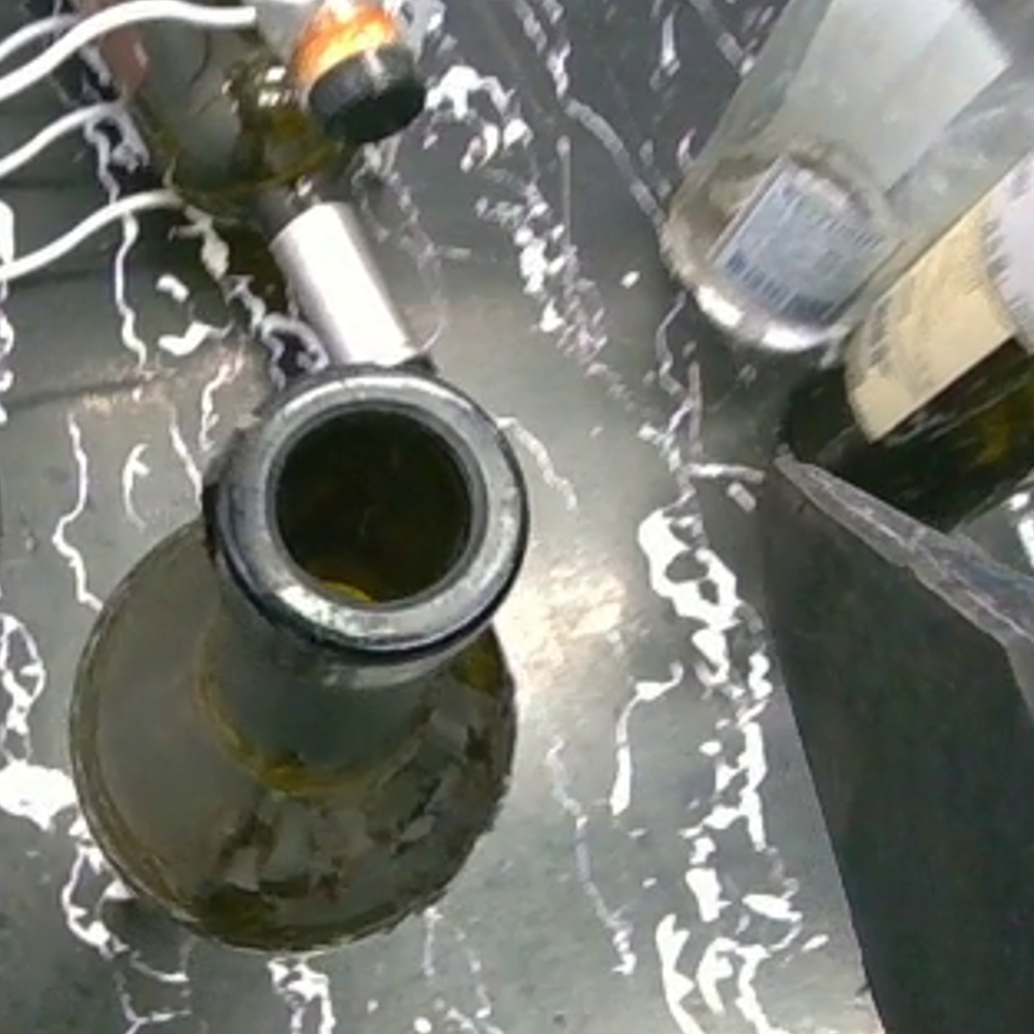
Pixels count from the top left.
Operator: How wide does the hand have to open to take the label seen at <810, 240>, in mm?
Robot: My estimate is 44 millimeters.
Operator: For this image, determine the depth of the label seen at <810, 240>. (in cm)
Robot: I'd estimate 41.3 centimeters.
